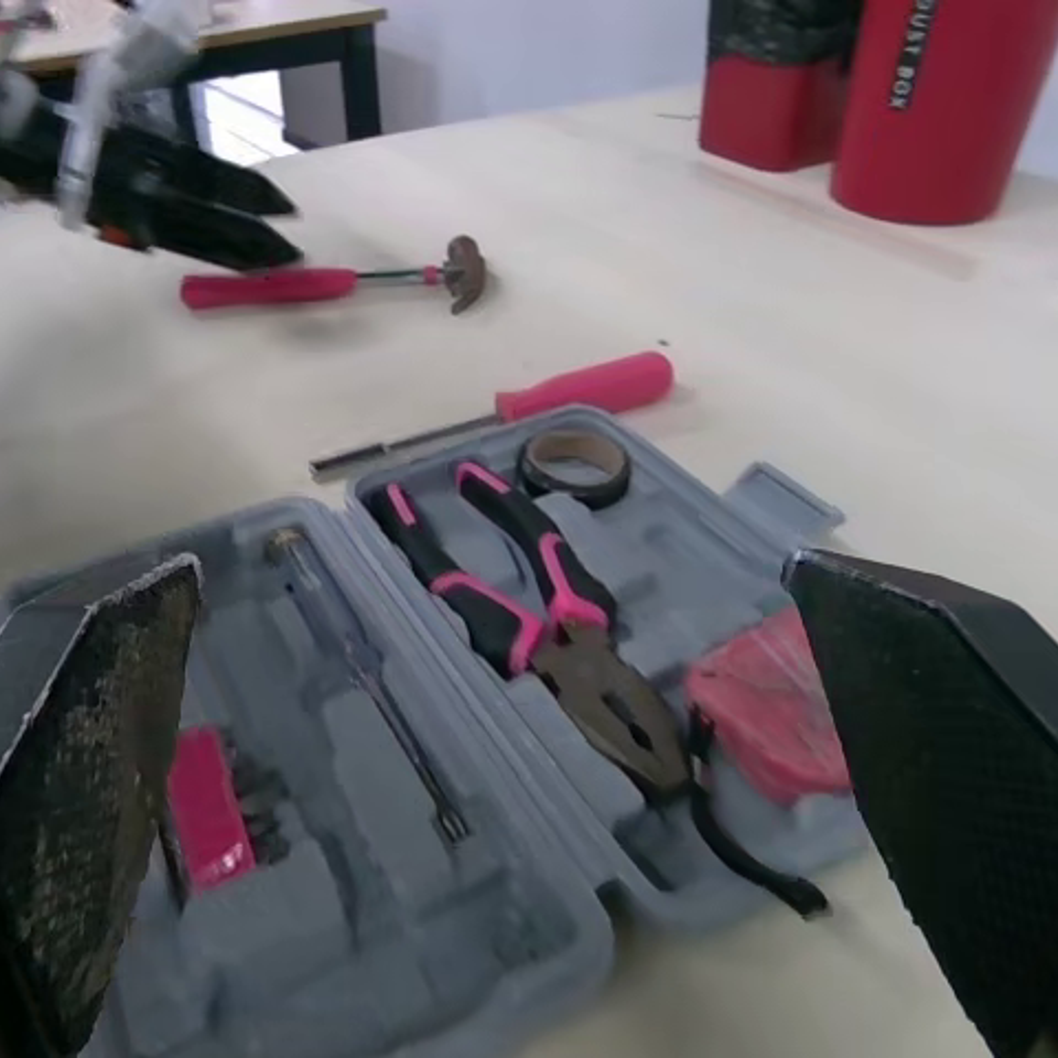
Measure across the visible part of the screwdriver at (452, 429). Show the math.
Physical size: about 17.4 cm
Opposite edges: (309, 467), (674, 371)
Apparent size = sqrt((674 - 309)^2 + (467 - 371)^2) = 377 px
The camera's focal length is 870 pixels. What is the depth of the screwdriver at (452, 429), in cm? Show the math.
Distance = focal length * physical size / apparent size = 870 * 17.4 / 377 = 40.2 cm
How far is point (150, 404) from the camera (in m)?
0.421
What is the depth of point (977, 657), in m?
0.068
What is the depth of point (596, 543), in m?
0.301
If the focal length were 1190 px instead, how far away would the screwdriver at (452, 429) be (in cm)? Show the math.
Distance = focal length * physical size / apparent size = 1190 * 17.4 / 377 = 54.9 cm
